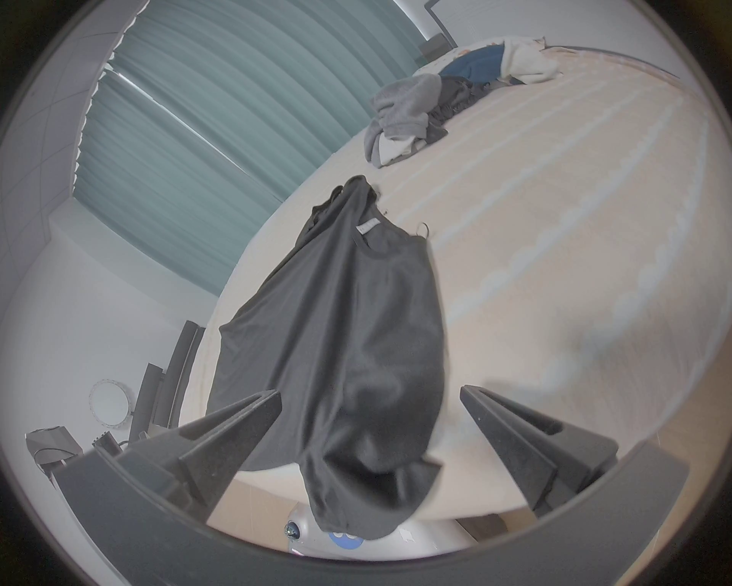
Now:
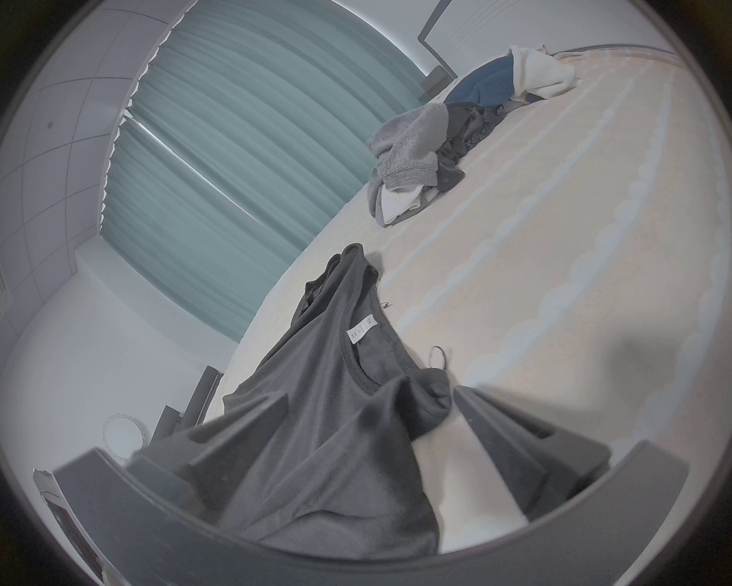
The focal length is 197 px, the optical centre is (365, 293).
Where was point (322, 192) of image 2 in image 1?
[308, 141]
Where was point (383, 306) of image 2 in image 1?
[383, 213]
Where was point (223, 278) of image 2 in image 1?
[202, 229]
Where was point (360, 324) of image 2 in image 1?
[366, 223]
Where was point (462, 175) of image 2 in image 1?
[445, 133]
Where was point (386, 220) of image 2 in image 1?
[382, 161]
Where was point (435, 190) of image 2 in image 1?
[423, 142]
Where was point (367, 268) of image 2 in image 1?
[370, 191]
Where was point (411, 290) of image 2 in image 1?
[404, 202]
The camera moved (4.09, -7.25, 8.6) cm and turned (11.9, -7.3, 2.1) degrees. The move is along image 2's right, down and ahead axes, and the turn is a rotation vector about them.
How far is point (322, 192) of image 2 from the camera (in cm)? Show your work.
In image 1: (308, 141)
Lens distortion: too large to triangulate
Depth ~ 141.1 cm
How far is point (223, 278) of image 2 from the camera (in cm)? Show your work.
In image 1: (202, 229)
Lens distortion: too large to triangulate
Depth ~ 178.0 cm
